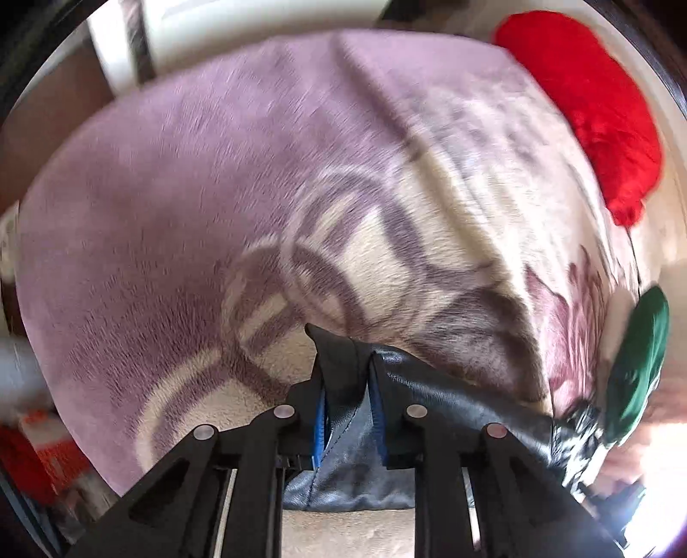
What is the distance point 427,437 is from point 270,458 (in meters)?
0.040

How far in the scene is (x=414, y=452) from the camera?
0.189ft

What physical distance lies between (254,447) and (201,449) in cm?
1.6

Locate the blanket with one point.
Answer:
(171, 214)

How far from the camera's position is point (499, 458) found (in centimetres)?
4.8

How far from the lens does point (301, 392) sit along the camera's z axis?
81 mm

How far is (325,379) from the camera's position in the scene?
9.0 centimetres

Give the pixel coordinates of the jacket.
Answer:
(472, 407)

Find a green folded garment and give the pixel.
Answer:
(639, 365)

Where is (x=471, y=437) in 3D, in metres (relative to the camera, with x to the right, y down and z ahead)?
(0.037, 0.043, 0.059)

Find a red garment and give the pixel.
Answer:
[601,107]

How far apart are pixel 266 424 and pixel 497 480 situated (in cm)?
6.3

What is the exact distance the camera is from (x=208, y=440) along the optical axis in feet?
0.188

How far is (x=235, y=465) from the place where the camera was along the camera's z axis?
0.057 meters

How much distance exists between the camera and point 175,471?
4.7 centimetres

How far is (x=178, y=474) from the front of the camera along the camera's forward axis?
0.047 meters

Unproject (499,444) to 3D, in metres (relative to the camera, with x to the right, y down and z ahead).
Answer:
(0.044, 0.043, 0.053)

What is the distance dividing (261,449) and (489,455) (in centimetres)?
5.9
